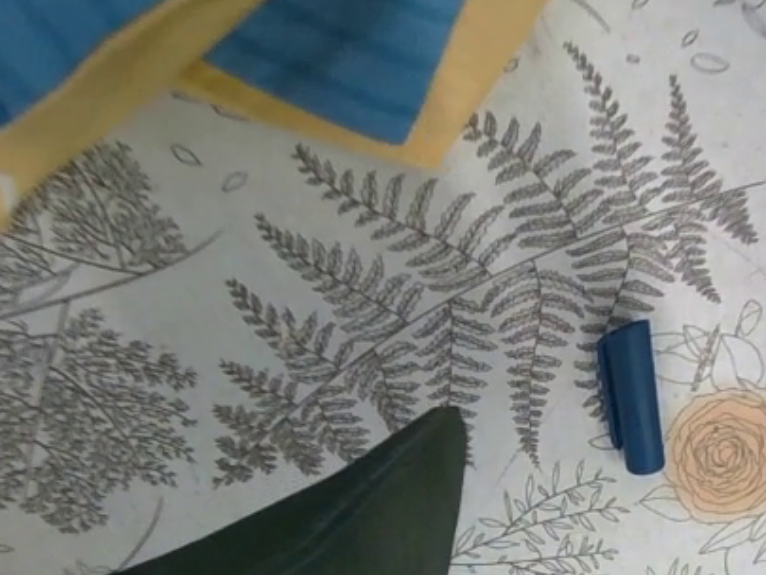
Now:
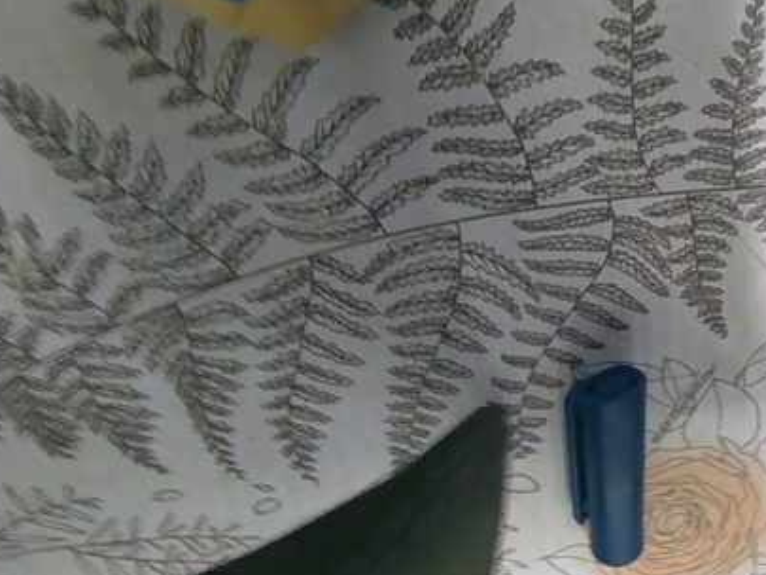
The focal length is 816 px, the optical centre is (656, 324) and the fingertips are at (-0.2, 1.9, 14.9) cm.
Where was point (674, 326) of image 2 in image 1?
[683, 301]
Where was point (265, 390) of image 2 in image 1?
[432, 400]
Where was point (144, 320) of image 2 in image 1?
[356, 364]
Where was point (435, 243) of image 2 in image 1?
[522, 275]
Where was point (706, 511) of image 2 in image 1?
[745, 441]
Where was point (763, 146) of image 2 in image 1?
[705, 170]
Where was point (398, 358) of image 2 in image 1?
[512, 360]
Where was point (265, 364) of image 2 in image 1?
[430, 380]
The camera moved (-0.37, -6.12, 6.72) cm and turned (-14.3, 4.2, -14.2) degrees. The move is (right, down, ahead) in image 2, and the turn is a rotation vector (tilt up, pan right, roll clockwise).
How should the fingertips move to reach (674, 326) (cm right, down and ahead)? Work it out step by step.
Match in image 1: (683, 301)
Lens distortion: small
Without the rotation = (683, 301) rotated by (14.3, -4.2, 14.2) degrees = (654, 94)
Parallax in y = 94 − 326 = -232 px
Pixels from centre = 94 − 324 = -230 px
Depth = (focal length × move down − pixels from centre × move ahead) ÷ parallax = (816 × (-6.12) − (-230) × 6.72) ÷ (-232) = (-4993.92 − (-1545.6)) ÷ (-232) = -3448.32 ÷ (-232) = 14.9 cm
Right of the camera = (x − centre x) × depth ÷ focal length = (674 − 656) × 14.9 ÷ 816 = 0.3 cm
Down from the camera = (y − centre y) × depth ÷ focal length = (326 − 324) × 14.9 ÷ 816 = 0.0 cm
From the fingertips = (right, down, depth) − fingertips = (0.3, 0.0, 14.9) − (-0.2, 1.9, 14.9) = (0.5, -1.9, 0.0) cm
If I closed now, would that point be between the fingertips? maybe
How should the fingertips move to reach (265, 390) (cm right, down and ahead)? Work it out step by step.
Match in image 1: (432, 400)
Lens distortion: small
Without the rotation = (432, 400) rotated by (14.3, -4.2, 14.2) degrees = (376, 129)
Parallax in y = 129 − 390 = -261 px
Pixels from centre = 129 − 324 = -195 px
Depth = (focal length × move down − pixels from centre × move ahead) ÷ parallax = (816 × (-6.12) − (-195) × 6.72) ÷ (-261) = (-4993.92 − (-1310.4)) ÷ (-261) = -3683.52 ÷ (-261) = 14.1 cm
Right of the camera = (x − centre x) × depth ÷ focal length = (265 − 656) × 14.1 ÷ 816 = -6.8 cm
Down from the camera = (y − centre y) × depth ÷ focal length = (390 − 324) × 14.1 ÷ 816 = 1.1 cm
From the fingertips = (right, down, depth) − fingertips = (-6.8, 1.1, 14.1) − (-0.2, 1.9, 14.9) = (-6.6, -0.8, -0.8) cm
If I closed now, would that point be between the fingertips? no
